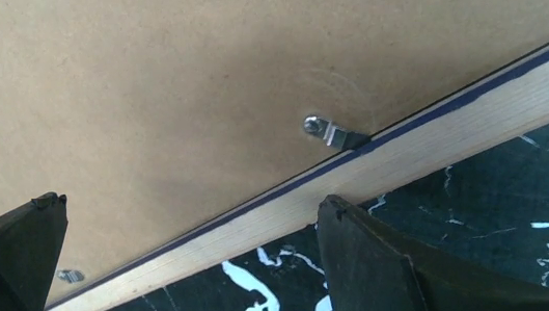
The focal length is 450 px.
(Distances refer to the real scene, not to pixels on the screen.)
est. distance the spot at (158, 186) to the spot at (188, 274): 2 in
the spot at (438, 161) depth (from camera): 6 in
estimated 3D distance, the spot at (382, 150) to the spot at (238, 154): 2 in
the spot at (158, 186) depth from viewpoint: 8 in
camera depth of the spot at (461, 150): 6 in
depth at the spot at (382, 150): 6 in
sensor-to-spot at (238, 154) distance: 7 in
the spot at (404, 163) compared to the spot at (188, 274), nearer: the spot at (404, 163)
